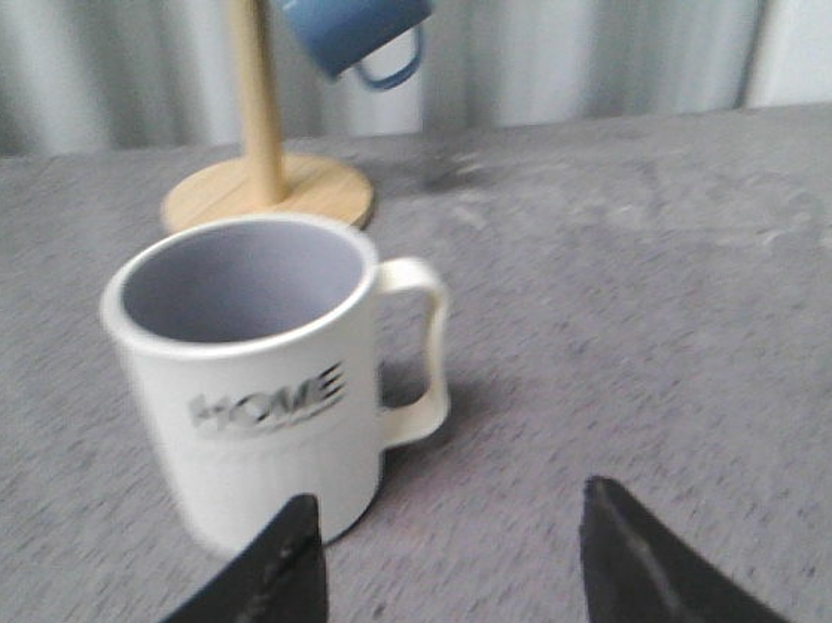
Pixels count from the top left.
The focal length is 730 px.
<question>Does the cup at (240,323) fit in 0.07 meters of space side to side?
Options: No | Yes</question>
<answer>No</answer>
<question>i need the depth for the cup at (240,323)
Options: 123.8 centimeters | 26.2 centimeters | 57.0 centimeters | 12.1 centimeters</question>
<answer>26.2 centimeters</answer>
